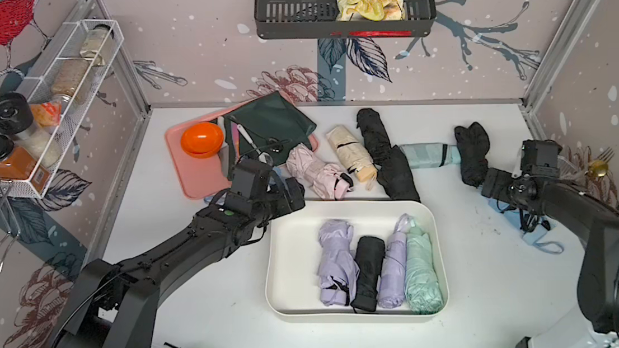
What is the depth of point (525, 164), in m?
0.789
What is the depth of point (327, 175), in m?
0.998
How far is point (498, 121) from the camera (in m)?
1.213
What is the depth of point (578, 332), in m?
0.542
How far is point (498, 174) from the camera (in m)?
0.884
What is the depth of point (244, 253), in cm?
92.8
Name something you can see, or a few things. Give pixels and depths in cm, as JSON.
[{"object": "mint green folded umbrella", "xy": [423, 294], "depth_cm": 80.1}, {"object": "pink plastic tray", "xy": [196, 175], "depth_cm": 107.6}, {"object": "long black folded umbrella", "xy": [394, 176], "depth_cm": 101.0}, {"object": "dark green cloth pouch", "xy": [272, 117], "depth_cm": 119.6}, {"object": "orange bowl", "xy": [203, 140], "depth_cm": 110.3}, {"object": "beige folded umbrella", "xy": [348, 151], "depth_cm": 107.0}]
